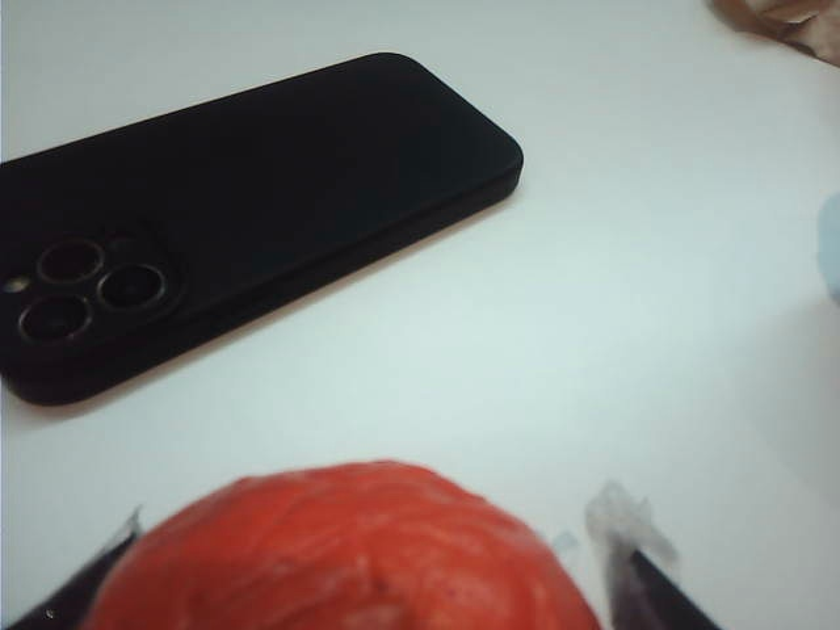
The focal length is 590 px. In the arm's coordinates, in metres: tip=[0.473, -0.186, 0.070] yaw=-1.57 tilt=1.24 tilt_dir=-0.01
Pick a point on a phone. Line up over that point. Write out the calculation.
Phone: at (155, 232)
Spot straight below the gripper: (374, 616)
Error right in the picture ≈ -0.065 m
Error up in the picture ≈ 0.087 m
Picture right, in the arm's axes = (cos(yaw), sin(yaw)) = (cos(-1.57), sin(-1.57)) = (0.001, -1.000)
Picture up, in the arm's axes = (-sin(yaw), cos(yaw)) = (1.000, 0.001)
Move = error right × picture right + error up × picture up = -0.065 × (0.001, -1.000) + 0.087 × (1.000, 0.001) = (0.087, 0.065) m
Target = tip + move = (0.473, -0.186) + (0.087, 0.065) = (0.560, -0.121) m
Length of the move = √(0.087² + 0.065²) = 0.109 m
Lined up before moving (within 0.02 m)? 0.109 ≥ 0.02, so no
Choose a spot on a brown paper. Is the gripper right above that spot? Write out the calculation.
Brown paper: at (806, 25)
Spot straight below the gripper: (374, 616)
Error right in the picture ≈ 0.191 m
Error up in the picture ≈ 0.271 m
Picture right, in the arm's axes = (cos(yaw), sin(yaw)) = (cos(-1.57), sin(-1.57)) = (0.001, -1.000)
Picture up, in the arm's axes = (-sin(yaw), cos(yaw)) = (1.000, 0.001)
Move = error right × picture right + error up × picture up = 0.191 × (0.001, -1.000) + 0.271 × (1.000, 0.001) = (0.271, -0.191) m
Target = tip + move = (0.473, -0.186) + (0.271, -0.191) = (0.744, -0.377) m
Length of the move = √(0.271² + (-0.191)²) = 0.332 m
Lined up (within 0.02 m)? 0.332 ≥ 0.02, so no
